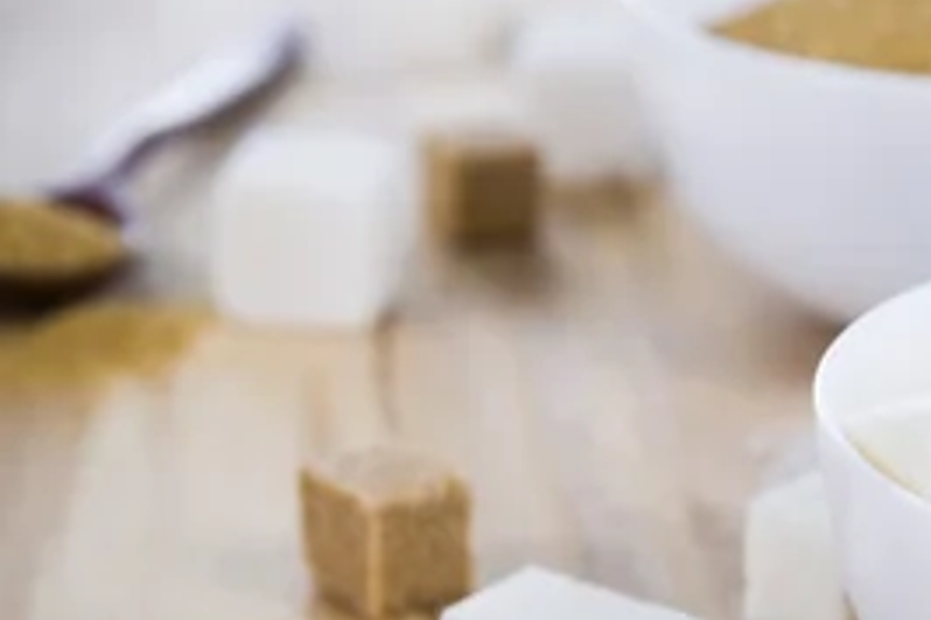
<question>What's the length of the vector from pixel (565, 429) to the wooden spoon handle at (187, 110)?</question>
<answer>~0.139 m</answer>
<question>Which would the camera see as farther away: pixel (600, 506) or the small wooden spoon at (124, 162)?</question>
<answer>The small wooden spoon at (124, 162)</answer>
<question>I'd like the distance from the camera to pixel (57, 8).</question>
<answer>~0.789 m</answer>
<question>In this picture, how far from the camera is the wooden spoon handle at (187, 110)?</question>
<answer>~0.708 m</answer>
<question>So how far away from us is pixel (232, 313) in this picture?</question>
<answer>~0.637 m</answer>
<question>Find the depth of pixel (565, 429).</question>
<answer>~0.597 m</answer>
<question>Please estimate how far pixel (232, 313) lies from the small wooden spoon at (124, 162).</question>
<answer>~0.058 m</answer>
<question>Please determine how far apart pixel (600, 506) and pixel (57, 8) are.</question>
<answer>~0.257 m</answer>
